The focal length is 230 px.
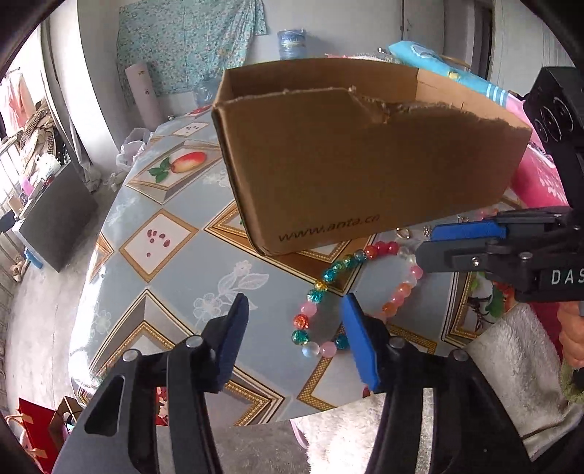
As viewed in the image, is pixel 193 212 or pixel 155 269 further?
pixel 193 212

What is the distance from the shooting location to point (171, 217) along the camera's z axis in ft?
0.69

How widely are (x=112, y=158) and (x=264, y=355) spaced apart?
6.364 feet

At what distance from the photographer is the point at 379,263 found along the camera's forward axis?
163 millimetres

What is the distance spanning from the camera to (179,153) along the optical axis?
0.30 metres

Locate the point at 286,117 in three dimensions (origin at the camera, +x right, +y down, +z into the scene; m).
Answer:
(-0.003, -0.057, 0.089)

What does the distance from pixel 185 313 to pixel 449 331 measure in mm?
193

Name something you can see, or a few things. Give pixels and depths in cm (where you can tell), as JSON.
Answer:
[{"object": "multicoloured bead bracelet", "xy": [331, 280]}, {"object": "torn cardboard box", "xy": [357, 152], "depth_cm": 11.2}]

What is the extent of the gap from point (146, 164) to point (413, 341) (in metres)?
0.42

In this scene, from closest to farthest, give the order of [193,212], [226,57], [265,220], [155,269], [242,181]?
[242,181] → [265,220] → [155,269] → [193,212] → [226,57]

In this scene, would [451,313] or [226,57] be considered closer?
[451,313]

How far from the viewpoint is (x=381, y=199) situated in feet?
0.48

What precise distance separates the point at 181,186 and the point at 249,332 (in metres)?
0.20

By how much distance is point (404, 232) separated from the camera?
17.9cm

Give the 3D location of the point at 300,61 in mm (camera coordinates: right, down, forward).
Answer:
(11, -255, 232)

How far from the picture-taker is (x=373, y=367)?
0.07 m

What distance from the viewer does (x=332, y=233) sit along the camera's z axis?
16.6 centimetres

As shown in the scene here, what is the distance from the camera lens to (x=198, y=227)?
200 mm
